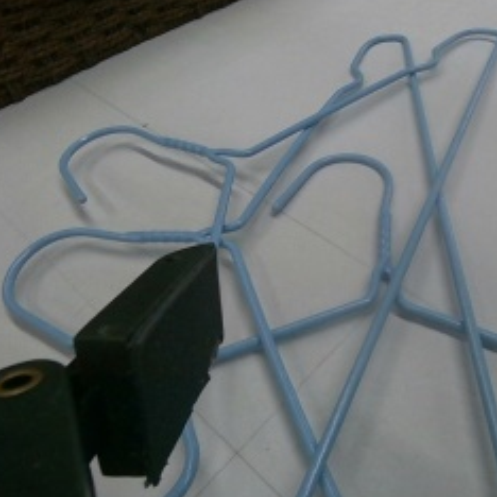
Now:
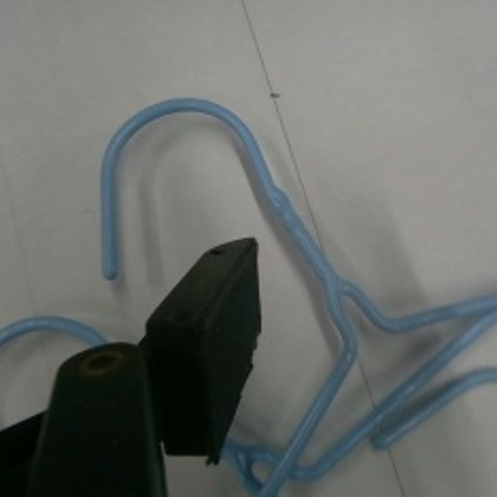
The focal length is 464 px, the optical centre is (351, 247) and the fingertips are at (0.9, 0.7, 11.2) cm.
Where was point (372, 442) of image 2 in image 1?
[270, 212]
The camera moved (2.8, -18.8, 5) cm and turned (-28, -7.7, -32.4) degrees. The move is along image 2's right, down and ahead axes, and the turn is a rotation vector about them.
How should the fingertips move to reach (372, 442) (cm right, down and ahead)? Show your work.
Match in image 1: (270, 212)
Lens distortion: small
Without the rotation = (270, 212) rotated by (28, 7.7, 32.4) degrees = (430, -61)
Shift in y = -61 - 442 = -503 px
Pixels from centre = -61 - 247 = -308 px
Depth = (focal length × move down - pixels from centre × move ahead) / shift = (464 × (-18.8) - (-308) × 5) / (-503) = (-8723.2 - (-1540)) / (-503) = -7183.2 / (-503) = 14.3 cm
Right of the camera = (x - centre x) × depth / focal length = (372 - 351) × 14.3 / 464 = 0.6 cm
Down from the camera = (y - centre y) × depth / focal length = (442 - 247) × 14.3 / 464 = 6.0 cm
From the fingertips = (right, down, depth) - fingertips = (0.6, 6.0, 14.3) - (0.9, 0.7, 11.2) = (-0.3, 5.3, 3.1) cm
If I closed now, would that point be between the fingertips? no
